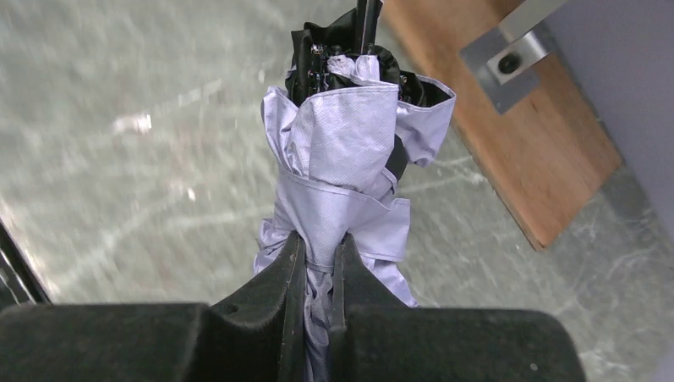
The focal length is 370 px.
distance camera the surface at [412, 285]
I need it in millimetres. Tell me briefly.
The surface at [412, 285] is at a depth of 401 mm.
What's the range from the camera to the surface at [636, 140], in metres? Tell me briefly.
Looking through the camera, the surface at [636, 140] is about 0.544 m away.
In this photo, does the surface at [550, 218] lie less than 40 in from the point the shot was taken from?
yes
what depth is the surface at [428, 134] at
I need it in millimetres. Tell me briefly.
The range from the camera to the surface at [428, 134] is 140 mm.
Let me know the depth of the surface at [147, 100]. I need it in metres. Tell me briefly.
Seen from the camera, the surface at [147, 100] lies at a depth of 0.345 m.
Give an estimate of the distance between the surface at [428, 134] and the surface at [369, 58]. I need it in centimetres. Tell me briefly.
distance from the surface at [428, 134] to the surface at [369, 58] is roughly 3.6 cm
